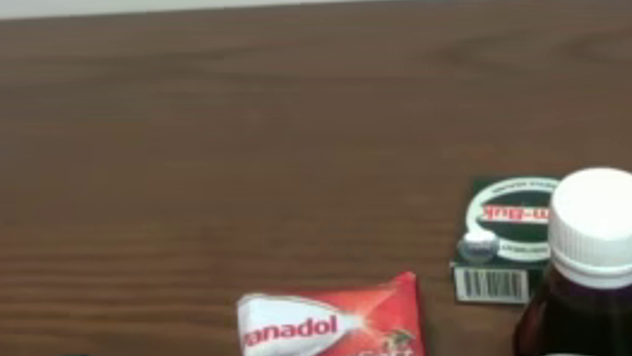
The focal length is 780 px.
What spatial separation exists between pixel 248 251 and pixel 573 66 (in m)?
0.244

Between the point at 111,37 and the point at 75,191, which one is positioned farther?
the point at 111,37

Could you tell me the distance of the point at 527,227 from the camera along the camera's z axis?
1.069ft

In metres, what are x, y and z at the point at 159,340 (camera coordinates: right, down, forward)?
(-0.063, 0.068, 0.353)

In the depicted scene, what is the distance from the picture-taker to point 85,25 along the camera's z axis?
2.148ft

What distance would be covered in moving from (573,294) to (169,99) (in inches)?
14.58

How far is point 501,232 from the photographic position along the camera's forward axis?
327mm

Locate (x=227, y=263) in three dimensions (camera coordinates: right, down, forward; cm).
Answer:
(-3.9, 3.9, 38.7)

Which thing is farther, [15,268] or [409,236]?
[15,268]

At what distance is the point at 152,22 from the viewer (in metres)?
0.641

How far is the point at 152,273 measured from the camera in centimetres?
39.0

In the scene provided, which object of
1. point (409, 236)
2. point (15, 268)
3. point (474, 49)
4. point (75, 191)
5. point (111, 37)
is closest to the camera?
point (409, 236)

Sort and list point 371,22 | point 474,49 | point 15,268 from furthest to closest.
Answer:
point 371,22
point 474,49
point 15,268

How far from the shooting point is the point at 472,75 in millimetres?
495

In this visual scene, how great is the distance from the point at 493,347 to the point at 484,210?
0.198 ft

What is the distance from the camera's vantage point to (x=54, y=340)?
1.200 ft

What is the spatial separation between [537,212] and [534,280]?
0.103 feet

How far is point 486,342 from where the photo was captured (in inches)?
12.41

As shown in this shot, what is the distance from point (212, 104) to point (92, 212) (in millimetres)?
113

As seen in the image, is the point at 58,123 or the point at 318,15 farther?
the point at 318,15

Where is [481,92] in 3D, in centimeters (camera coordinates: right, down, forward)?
(10.4, -5.3, 47.6)

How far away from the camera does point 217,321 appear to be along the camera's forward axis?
35.6cm

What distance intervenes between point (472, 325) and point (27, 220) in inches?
9.75
